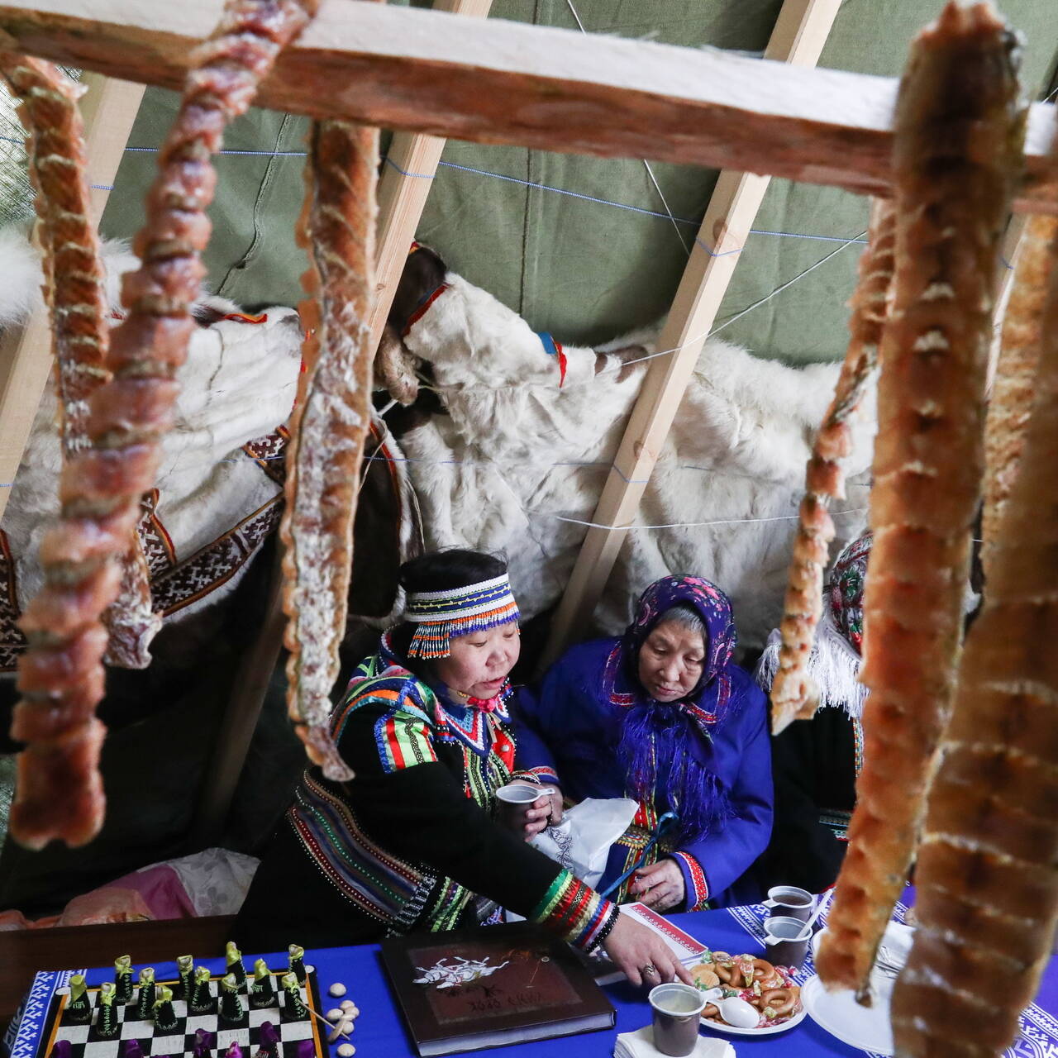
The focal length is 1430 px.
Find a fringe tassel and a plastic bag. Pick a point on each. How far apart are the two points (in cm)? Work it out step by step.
Fringe tassel: pixel (823, 668), depth ≈ 269.3 cm
Plastic bag: pixel (588, 836), depth ≈ 225.2 cm
Offset across the image ≈ 51.4 cm
Depth offset = 269.3 - 225.2 = 44.1 cm
Distance = √(offset across the image² + depth offset²) = √(51.4² + 44.1²) = 67.7 cm
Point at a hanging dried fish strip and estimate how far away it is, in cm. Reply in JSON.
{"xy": [327, 422], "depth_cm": 123.4}
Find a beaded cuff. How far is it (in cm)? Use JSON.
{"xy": [575, 912], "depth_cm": 205.1}
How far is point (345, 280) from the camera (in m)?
1.24
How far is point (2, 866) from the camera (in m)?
2.68
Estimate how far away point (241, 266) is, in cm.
228.9
